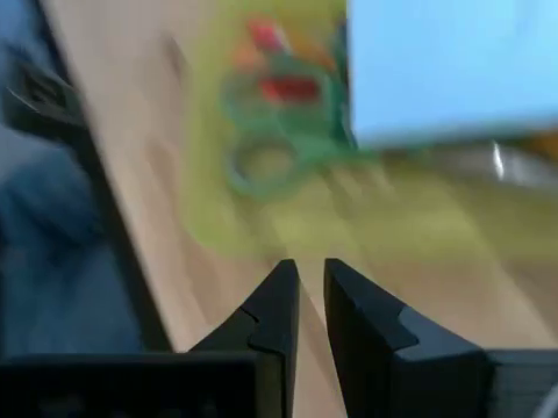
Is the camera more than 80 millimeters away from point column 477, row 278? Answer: Yes.
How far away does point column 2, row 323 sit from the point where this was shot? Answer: 498 millimeters.
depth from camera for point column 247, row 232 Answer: 227 millimeters.
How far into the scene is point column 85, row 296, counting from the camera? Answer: 499 millimeters.
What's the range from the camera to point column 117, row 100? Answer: 289 millimeters.
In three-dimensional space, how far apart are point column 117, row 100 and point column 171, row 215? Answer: 109 millimeters.
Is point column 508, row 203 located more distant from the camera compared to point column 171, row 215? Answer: No.
